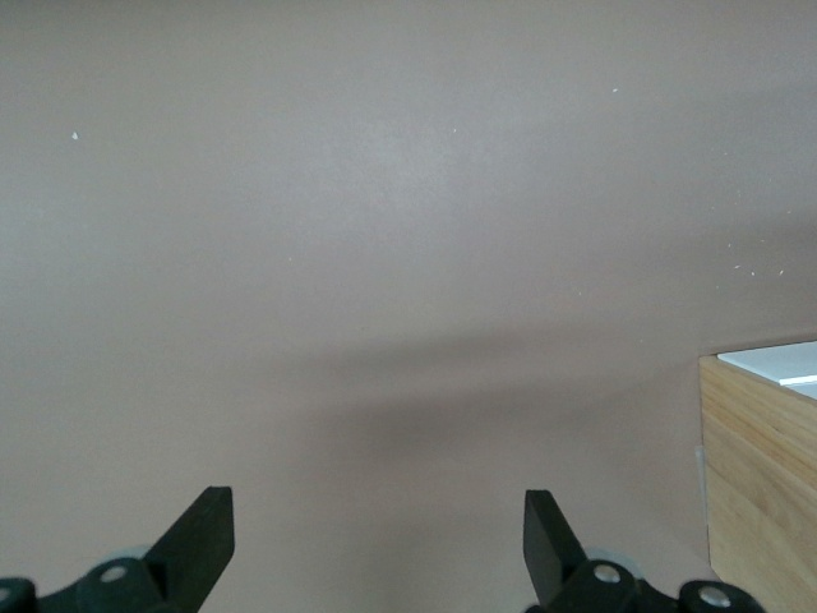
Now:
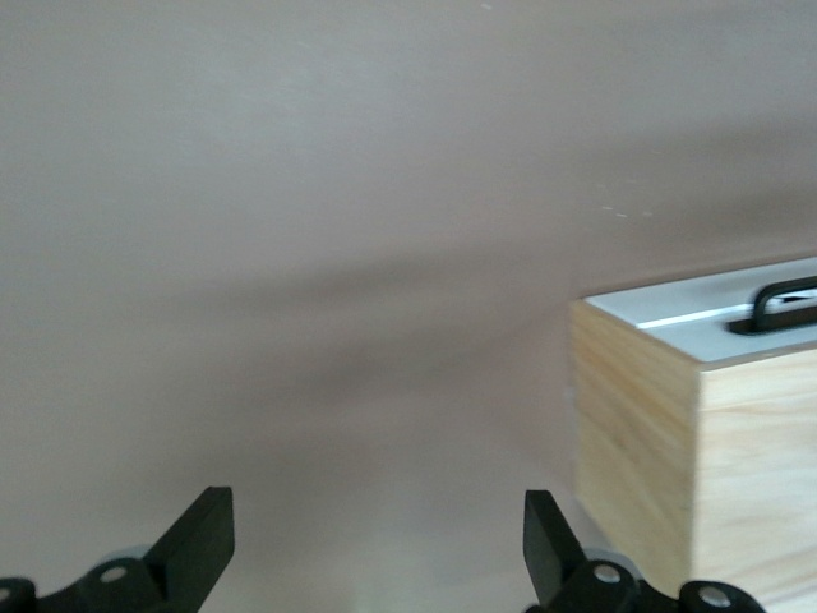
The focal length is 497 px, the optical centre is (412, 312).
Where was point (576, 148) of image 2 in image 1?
[701, 212]
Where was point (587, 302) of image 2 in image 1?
[718, 358]
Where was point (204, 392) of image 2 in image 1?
[353, 428]
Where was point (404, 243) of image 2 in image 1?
[534, 299]
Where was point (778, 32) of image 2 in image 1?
out of view
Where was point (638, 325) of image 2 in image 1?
[777, 380]
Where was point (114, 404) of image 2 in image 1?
[278, 434]
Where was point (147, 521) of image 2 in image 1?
[294, 544]
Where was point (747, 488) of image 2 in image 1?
out of view
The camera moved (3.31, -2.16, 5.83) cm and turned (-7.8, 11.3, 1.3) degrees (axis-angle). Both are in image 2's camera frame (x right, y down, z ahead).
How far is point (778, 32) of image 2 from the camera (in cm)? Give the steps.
Same point in image 1: out of view, so can't triangulate
Estimated depth ≈ 49.5 cm
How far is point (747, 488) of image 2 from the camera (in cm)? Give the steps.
Same point in image 1: out of view, so can't triangulate
Estimated depth ≈ 41.2 cm
